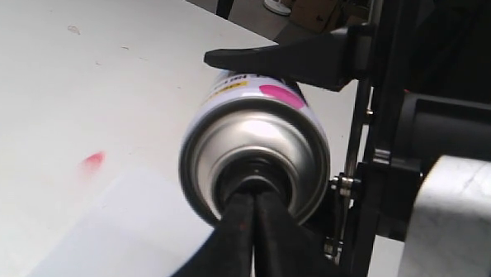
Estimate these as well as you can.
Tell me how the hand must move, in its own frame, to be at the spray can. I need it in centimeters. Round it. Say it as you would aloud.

Right zero centimetres / up two centimetres / forward three centimetres.

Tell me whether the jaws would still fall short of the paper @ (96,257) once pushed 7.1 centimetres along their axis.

Yes.

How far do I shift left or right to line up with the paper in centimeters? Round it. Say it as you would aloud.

Left eleven centimetres.

